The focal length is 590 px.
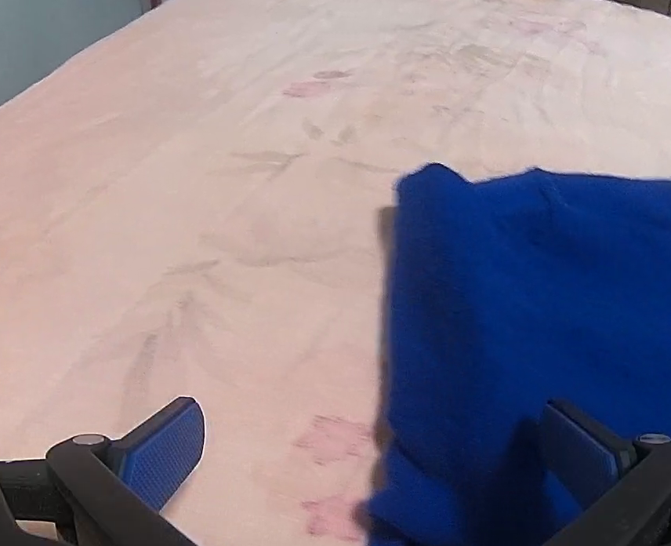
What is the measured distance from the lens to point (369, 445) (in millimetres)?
178

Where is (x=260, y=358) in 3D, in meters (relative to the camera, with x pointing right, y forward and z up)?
(-0.026, 0.203, -0.030)

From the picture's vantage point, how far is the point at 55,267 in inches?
9.34

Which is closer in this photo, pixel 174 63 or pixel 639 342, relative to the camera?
pixel 639 342

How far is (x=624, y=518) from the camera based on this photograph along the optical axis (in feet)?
0.23

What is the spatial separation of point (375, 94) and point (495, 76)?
0.09 meters

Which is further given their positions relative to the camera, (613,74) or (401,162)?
(613,74)

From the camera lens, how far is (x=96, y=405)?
18.6cm

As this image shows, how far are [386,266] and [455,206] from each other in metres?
0.04

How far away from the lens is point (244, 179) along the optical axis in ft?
0.93

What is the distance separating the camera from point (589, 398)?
0.567 ft

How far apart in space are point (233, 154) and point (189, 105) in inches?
2.74

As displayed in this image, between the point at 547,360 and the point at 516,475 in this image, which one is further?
the point at 547,360

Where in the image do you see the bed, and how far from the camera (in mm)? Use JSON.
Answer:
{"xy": [190, 183], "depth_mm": 281}

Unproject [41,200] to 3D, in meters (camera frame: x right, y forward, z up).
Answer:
(-0.151, 0.274, 0.036)

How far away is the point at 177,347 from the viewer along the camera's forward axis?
0.20m

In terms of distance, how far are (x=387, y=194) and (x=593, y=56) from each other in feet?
0.86

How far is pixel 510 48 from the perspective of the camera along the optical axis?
0.41 metres
